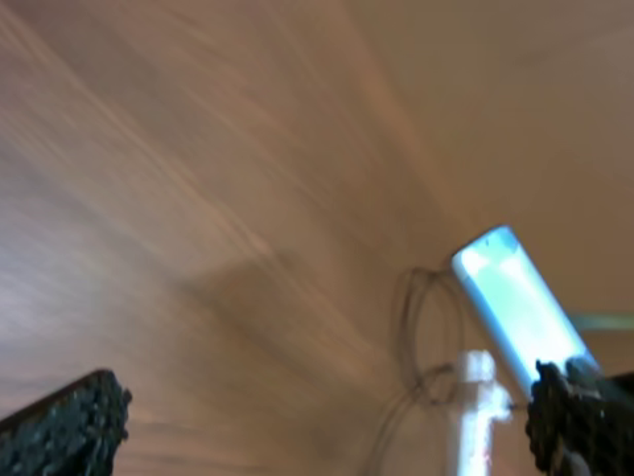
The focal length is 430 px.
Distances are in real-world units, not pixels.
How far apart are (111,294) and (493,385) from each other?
60.7cm

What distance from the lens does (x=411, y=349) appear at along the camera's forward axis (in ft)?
1.890

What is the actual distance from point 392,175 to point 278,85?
0.758 ft

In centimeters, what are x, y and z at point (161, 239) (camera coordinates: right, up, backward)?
(-11.1, -0.1, -31.2)

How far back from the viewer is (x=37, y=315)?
24.6 cm

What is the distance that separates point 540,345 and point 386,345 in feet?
0.920

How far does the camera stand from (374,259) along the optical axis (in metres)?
0.533

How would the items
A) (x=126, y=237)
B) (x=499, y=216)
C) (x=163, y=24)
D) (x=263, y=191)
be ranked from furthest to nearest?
(x=499, y=216)
(x=263, y=191)
(x=163, y=24)
(x=126, y=237)

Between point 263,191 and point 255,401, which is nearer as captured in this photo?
point 255,401

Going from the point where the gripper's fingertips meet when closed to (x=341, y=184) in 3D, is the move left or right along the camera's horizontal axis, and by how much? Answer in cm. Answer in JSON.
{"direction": "right", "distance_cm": 2.6}

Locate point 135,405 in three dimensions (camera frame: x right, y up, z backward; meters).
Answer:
(-0.118, -0.109, -0.281)

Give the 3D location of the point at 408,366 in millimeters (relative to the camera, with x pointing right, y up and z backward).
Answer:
(122, -170, -564)

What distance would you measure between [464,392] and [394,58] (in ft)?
1.716

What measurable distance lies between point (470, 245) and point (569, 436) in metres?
0.194

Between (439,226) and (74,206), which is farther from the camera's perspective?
(439,226)

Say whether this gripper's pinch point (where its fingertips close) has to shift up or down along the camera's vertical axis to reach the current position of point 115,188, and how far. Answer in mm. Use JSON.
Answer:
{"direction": "up", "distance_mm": 67}

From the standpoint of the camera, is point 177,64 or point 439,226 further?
point 439,226

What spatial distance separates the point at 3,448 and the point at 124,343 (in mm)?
234

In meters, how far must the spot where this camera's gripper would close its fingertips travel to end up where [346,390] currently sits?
0.385

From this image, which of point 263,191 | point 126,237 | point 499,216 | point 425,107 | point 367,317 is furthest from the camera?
point 499,216

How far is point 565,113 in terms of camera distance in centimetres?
60.5

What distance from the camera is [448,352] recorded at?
2.185 ft

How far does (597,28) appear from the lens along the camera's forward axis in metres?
0.508

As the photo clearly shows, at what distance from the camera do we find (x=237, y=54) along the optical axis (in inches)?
15.57

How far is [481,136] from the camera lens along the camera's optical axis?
67.9cm

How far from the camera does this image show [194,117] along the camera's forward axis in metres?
0.349

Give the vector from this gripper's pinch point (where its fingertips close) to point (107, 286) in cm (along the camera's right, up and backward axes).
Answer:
(-13.6, 0.3, -18.3)
